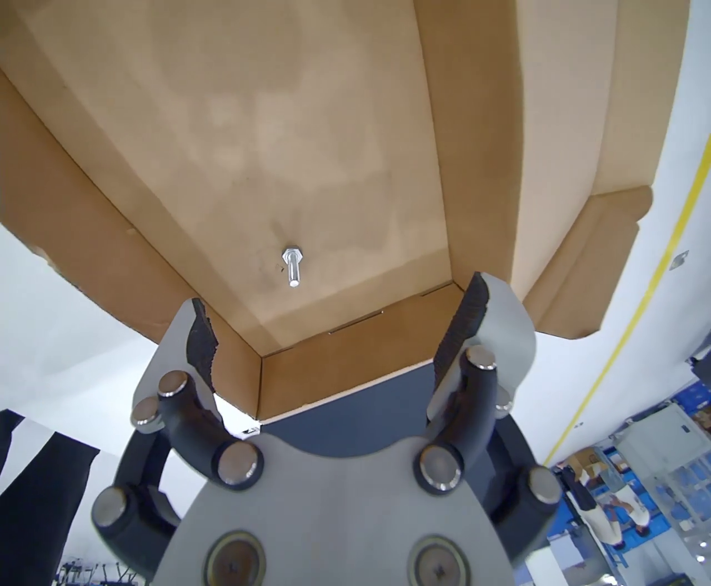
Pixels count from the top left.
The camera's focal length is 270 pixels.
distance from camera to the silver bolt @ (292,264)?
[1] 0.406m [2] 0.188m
2

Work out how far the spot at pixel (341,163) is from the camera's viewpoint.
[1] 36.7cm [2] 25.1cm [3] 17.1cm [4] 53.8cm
3

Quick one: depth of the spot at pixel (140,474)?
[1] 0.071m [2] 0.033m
1

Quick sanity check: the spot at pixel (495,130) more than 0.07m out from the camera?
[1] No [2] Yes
2

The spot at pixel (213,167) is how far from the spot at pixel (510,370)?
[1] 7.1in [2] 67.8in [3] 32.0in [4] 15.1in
1

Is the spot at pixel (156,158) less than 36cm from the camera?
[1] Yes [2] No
1

